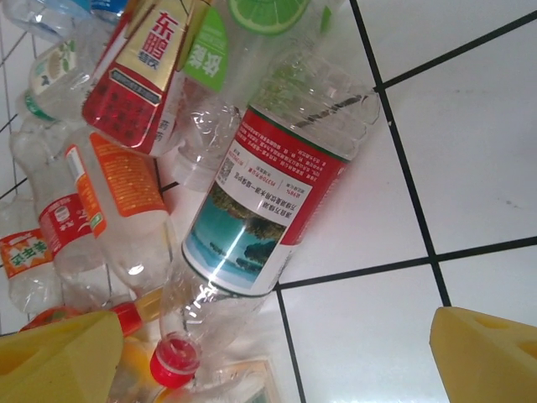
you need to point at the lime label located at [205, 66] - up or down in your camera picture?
up
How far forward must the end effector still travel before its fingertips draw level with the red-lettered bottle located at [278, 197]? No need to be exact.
approx. 8 centimeters
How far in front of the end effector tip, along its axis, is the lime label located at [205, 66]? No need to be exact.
approx. 14 centimeters
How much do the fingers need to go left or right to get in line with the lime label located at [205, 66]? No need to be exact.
left by 4 centimeters
